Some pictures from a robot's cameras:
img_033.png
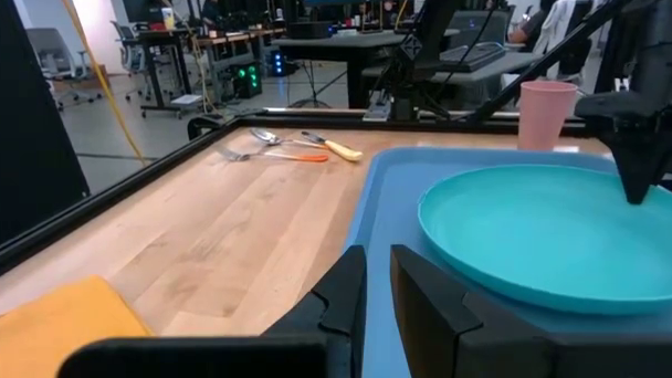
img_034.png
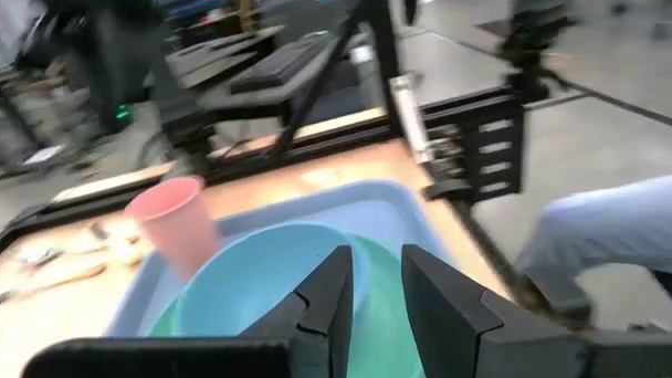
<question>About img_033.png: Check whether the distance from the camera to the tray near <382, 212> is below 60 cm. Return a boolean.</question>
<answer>True</answer>
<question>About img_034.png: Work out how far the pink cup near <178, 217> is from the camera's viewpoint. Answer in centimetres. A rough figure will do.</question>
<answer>Maybe 39 cm.</answer>
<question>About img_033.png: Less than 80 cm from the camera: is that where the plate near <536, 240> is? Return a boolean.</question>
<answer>True</answer>
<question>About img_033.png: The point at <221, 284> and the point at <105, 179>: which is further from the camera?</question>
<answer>The point at <105, 179> is the more distant one.</answer>
